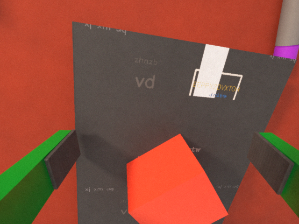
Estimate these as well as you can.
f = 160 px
Q1. How far sideways, vertically and forward or back is the book seen at (162, 105) from the tool tip, in centimetres? Reply in plain English.
A1. Along the gripper's own axes, the book seen at (162, 105) is offset from the fingertips by 0.0 centimeters left, 1.7 centimeters up and 1.6 centimeters forward.

